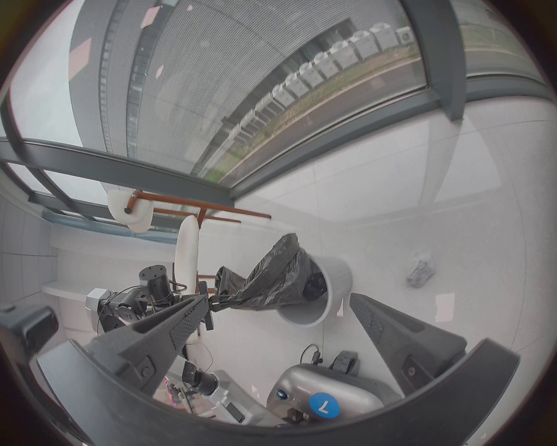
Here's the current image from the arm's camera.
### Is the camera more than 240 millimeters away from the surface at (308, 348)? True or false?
True.

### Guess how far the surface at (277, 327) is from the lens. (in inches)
28.0

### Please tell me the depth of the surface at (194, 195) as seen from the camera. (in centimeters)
99.0

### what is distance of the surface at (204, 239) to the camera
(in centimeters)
164.3

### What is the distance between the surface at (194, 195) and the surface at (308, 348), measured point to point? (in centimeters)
115.0

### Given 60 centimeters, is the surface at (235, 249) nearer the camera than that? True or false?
False.

